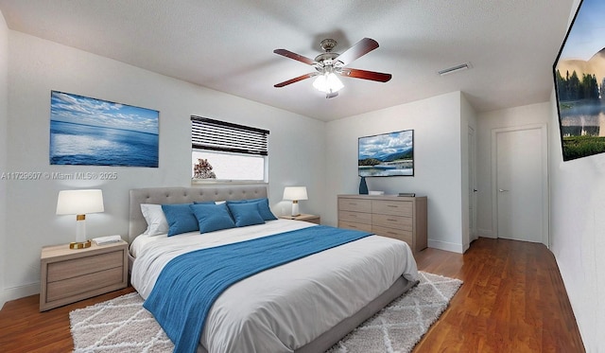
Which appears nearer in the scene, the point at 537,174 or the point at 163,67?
the point at 163,67

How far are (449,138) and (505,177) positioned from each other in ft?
5.89

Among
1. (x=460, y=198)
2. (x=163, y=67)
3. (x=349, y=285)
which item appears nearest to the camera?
(x=349, y=285)

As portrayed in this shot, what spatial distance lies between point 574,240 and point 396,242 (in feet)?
4.70

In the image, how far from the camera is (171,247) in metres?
2.26

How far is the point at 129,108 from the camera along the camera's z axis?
304cm

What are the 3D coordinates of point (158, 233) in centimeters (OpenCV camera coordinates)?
(-162, 64, 282)

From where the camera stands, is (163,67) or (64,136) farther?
(163,67)

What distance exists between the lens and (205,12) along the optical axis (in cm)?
210

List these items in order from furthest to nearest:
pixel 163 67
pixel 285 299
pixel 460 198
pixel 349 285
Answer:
pixel 460 198 → pixel 163 67 → pixel 349 285 → pixel 285 299

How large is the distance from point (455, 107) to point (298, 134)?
109 inches

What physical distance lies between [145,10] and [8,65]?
58.9 inches

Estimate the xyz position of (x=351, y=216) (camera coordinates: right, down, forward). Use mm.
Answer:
(937, 764, 4840)

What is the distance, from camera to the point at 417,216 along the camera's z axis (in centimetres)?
396

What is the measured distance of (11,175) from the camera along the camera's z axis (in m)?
2.35

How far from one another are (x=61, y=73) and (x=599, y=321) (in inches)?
185

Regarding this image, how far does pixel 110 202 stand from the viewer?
9.42 ft

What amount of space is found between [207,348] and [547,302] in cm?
295

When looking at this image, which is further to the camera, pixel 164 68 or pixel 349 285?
pixel 164 68

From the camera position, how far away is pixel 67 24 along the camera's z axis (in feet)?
7.40

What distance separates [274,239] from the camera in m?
2.53

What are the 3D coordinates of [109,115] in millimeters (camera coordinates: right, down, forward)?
(-2215, -693, 2883)

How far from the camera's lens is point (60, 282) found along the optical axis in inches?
88.2
